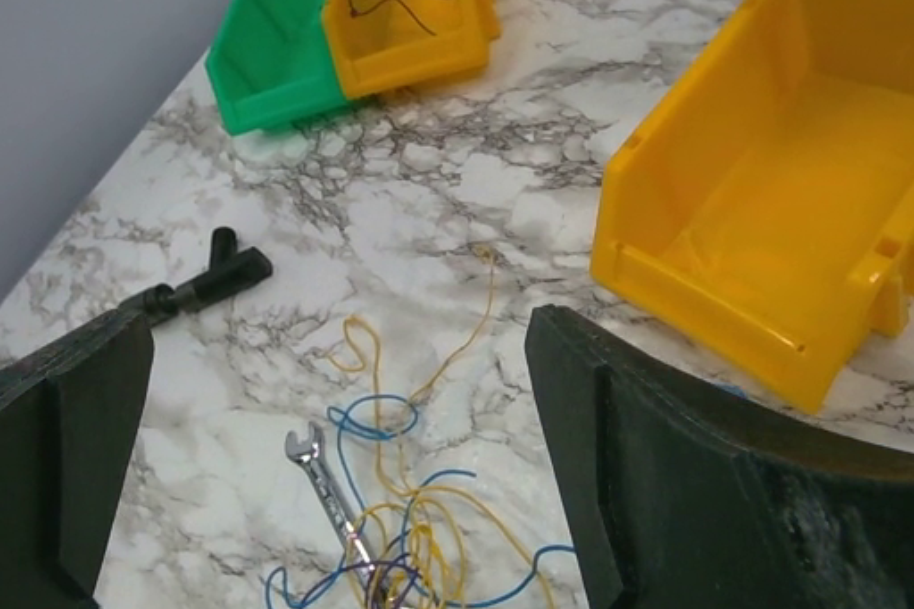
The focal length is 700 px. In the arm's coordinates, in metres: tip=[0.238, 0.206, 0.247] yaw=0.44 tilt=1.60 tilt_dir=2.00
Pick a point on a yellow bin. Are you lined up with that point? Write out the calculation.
Yellow bin: at (766, 206)
Going straight down, the gripper lands at: (606, 594)
Gap right in the picture ≈ 0.125 m
Gap up in the picture ≈ 0.163 m
Picture right, in the arm's axes = (cos(yaw), sin(yaw)) = (cos(0.44), sin(0.44)) = (0.905, 0.426)
Picture up, in the arm's axes = (-sin(yaw), cos(yaw)) = (-0.426, 0.905)
Move = gap right × picture right + gap up × picture up = 0.125 × (0.905, 0.426) + 0.163 × (-0.426, 0.905) = (0.044, 0.201) m
New position = tip + move = (0.238, 0.206) + (0.044, 0.201) = (0.282, 0.407) m
Distance to move = √(0.044² + 0.201²) = 0.206 m
Lined up (within 0.02 m)? 0.206 ≥ 0.02, so no
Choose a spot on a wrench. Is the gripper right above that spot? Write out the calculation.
Wrench: at (307, 452)
Going straight down, the gripper lands at: (606, 594)
Gap right in the picture ≈ -0.153 m
Gap up in the picture ≈ 0.097 m
Picture right, in the arm's axes = (cos(yaw), sin(yaw)) = (cos(0.44), sin(0.44)) = (0.905, 0.426)
Picture up, in the arm's axes = (-sin(yaw), cos(yaw)) = (-0.426, 0.905)
Move = gap right × picture right + gap up × picture up = -0.153 × (0.905, 0.426) + 0.097 × (-0.426, 0.905) = (-0.180, 0.023) m
New position = tip + move = (0.238, 0.206) + (-0.180, 0.023) = (0.058, 0.229) m
Distance to move = √((-0.180)² + 0.023²) = 0.181 m
Lined up (within 0.02 m)? 0.181 ≥ 0.02, so no
